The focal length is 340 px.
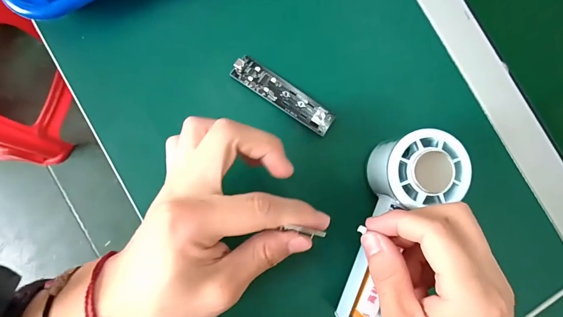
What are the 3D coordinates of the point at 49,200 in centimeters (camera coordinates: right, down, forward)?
(-65.1, 11.9, 95.9)

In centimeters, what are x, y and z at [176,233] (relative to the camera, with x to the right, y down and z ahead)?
(-5.2, 3.7, 16.9)

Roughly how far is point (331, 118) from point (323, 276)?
12.7 centimetres

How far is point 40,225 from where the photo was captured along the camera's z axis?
37.44 inches

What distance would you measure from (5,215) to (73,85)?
930 millimetres

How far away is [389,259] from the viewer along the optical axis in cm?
20.9

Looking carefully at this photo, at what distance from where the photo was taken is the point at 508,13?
1138 millimetres

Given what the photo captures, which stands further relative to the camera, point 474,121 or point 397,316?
point 474,121

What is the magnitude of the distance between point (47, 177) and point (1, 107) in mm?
290

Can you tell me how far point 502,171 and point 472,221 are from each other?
13.4cm

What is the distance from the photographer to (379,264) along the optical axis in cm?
21.0

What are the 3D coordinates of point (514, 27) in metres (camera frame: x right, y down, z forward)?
(0.767, -0.433, 1.126)

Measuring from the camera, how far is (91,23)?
0.269 metres

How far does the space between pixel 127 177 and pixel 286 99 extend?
14.2cm

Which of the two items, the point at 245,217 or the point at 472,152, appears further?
the point at 472,152

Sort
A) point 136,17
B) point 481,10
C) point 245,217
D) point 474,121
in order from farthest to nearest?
1. point 481,10
2. point 474,121
3. point 136,17
4. point 245,217

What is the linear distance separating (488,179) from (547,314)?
13.5cm

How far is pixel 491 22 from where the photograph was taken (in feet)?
3.985

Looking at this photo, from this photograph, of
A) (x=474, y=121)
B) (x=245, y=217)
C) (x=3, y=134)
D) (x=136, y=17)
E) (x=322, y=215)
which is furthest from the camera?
(x=3, y=134)

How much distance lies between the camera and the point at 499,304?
17.0 centimetres

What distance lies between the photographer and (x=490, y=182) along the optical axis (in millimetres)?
312

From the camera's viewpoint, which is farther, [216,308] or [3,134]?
[3,134]

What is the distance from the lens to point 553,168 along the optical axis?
0.310 meters
